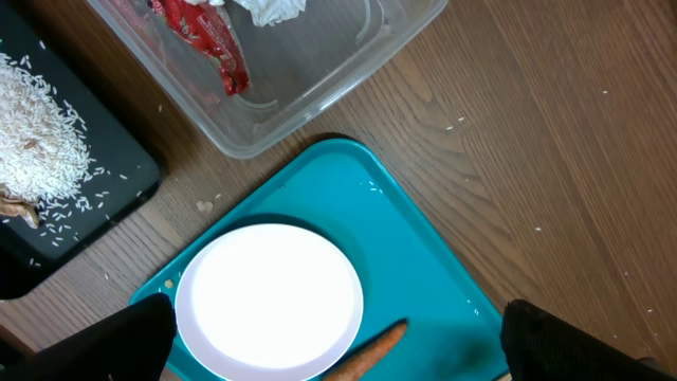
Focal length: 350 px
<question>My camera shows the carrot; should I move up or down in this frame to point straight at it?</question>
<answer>It has to go down to point at the carrot.</answer>
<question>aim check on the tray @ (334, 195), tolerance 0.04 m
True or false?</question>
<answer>false</answer>
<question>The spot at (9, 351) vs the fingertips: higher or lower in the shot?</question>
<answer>The spot at (9, 351) is lower in the shot.</answer>
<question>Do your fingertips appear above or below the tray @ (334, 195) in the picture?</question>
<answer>In the picture, the fingertips are below the tray @ (334, 195).</answer>
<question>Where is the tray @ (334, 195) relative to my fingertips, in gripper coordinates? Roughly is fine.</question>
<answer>In gripper coordinates, the offset from the fingertips to the tray @ (334, 195) is 0.01 m to the left, 0.08 m down and 0.24 m forward.</answer>
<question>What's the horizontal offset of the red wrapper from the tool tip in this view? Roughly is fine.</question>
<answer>Close to 0.11 m to the left.</answer>
